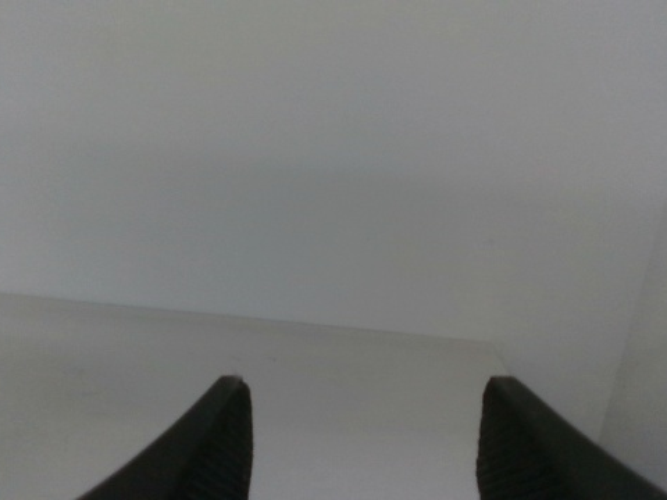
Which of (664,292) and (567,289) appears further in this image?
(567,289)

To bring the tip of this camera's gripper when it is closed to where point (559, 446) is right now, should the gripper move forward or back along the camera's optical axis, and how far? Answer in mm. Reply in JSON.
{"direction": "back", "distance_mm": 30}

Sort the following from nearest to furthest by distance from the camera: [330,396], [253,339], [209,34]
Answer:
[330,396]
[209,34]
[253,339]

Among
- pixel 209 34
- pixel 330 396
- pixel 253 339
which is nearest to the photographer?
pixel 330 396

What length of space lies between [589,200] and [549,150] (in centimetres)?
6.7

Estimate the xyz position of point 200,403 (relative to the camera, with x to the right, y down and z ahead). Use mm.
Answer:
(-21, 25, 101)

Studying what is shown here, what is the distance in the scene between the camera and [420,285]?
656 millimetres

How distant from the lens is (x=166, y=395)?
511mm

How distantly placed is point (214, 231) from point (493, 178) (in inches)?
11.24

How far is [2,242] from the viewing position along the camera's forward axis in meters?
0.66

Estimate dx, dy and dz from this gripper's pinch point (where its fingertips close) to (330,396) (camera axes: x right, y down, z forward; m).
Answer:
(-0.009, 0.093, 0.417)

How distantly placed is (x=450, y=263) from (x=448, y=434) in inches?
7.95

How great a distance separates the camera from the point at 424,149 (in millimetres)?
611

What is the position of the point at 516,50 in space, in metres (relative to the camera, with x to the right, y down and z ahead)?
(0.168, -0.183, 0.582)

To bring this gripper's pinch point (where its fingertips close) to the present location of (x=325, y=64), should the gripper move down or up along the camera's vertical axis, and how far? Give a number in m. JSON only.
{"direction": "up", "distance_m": 0.206}

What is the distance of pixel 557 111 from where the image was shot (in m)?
0.60

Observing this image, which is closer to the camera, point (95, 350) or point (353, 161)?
point (95, 350)

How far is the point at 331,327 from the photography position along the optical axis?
2.208ft

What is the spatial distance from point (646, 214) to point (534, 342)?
0.560ft

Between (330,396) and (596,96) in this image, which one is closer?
(330,396)

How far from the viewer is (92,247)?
656 mm

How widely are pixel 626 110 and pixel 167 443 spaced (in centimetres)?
61.2

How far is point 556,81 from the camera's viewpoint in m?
0.59

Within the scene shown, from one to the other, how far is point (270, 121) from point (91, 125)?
176mm

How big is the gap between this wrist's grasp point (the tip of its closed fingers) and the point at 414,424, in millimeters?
407

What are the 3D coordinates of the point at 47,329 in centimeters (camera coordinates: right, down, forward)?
(-27.3, 7.6, 60.0)

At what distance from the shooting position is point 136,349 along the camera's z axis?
580mm
